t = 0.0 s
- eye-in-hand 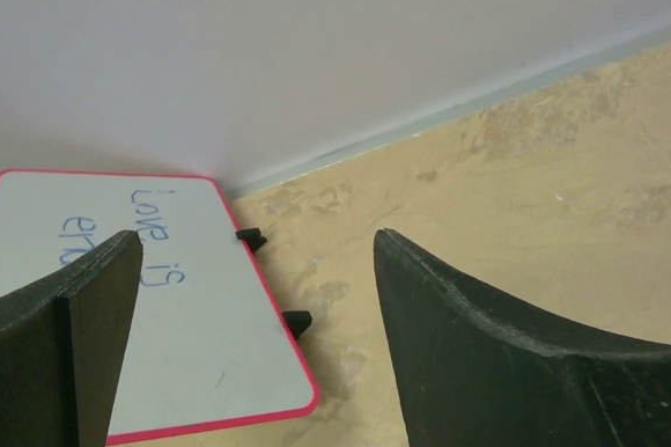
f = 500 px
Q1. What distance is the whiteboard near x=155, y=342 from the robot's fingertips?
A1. 342 millimeters

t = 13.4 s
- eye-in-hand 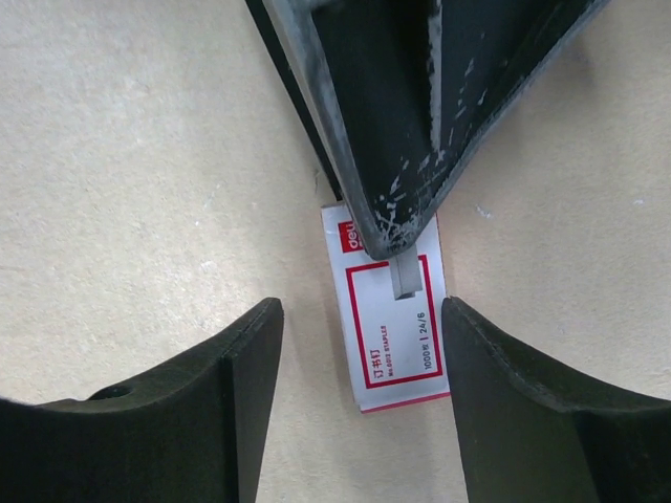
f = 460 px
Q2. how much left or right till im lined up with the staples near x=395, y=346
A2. 12 millimeters to the right

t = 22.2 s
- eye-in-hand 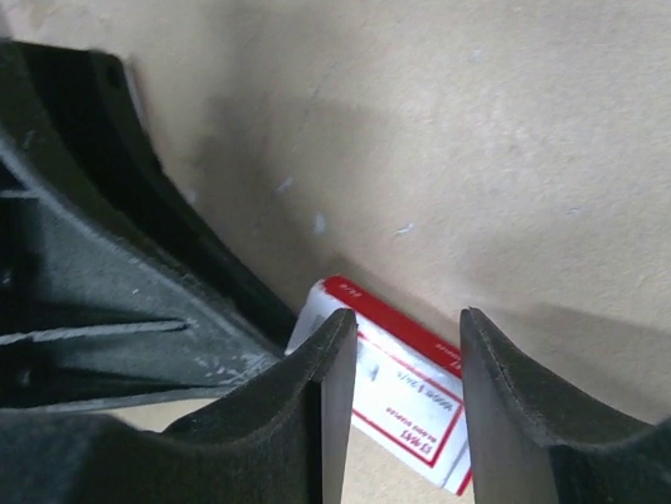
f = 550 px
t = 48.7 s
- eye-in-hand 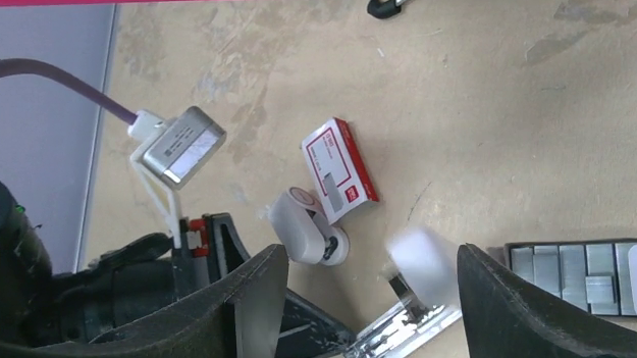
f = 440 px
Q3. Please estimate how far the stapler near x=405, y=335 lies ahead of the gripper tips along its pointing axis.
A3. 27 millimeters

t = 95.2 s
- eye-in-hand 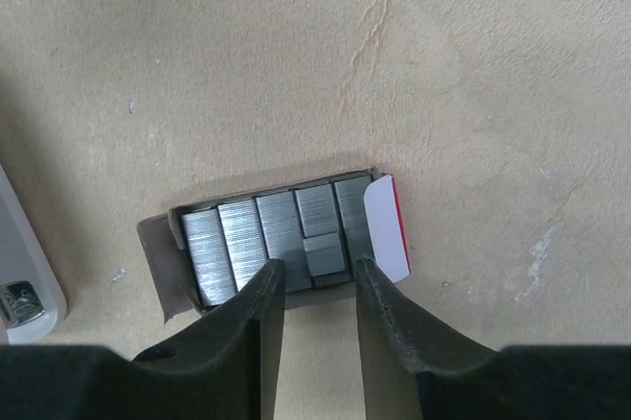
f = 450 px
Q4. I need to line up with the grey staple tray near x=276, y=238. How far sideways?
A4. 15 millimeters to the left

